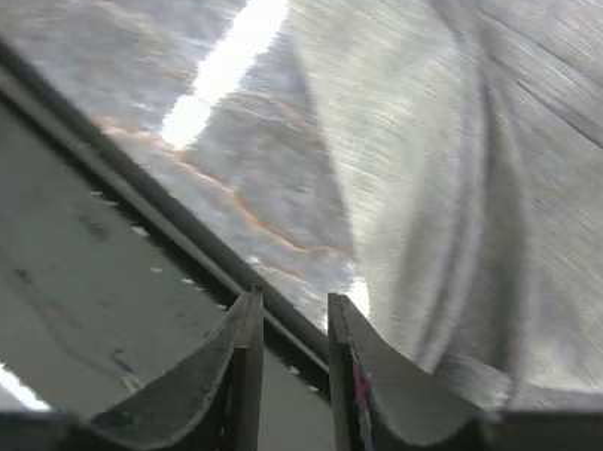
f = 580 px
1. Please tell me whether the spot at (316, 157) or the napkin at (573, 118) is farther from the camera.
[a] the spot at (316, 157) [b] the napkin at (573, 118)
a
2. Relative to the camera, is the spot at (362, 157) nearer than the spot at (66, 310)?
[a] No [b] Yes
b
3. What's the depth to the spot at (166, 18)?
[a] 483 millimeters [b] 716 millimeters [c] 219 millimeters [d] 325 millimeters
c
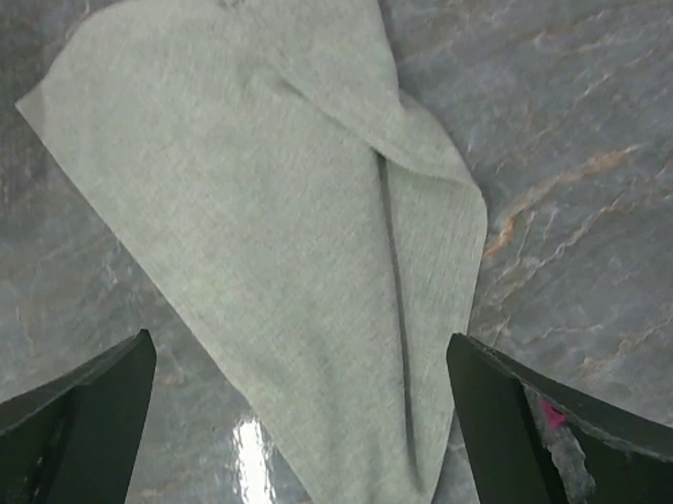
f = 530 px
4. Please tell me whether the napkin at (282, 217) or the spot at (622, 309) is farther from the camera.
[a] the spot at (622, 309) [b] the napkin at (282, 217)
b
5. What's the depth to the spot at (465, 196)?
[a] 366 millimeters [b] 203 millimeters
a
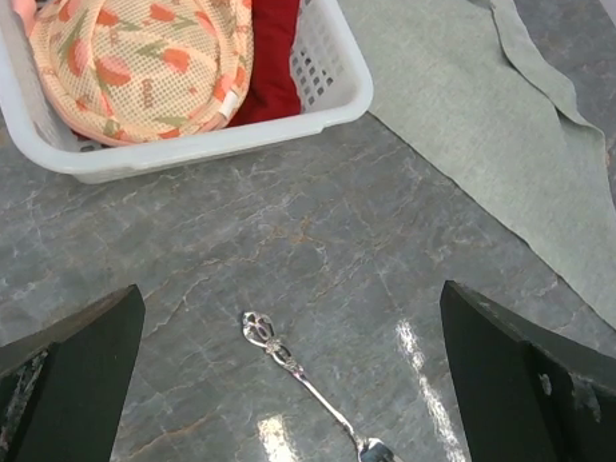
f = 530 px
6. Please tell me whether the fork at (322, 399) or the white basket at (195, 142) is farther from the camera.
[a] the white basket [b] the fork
b
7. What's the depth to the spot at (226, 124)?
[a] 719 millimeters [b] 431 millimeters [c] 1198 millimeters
b
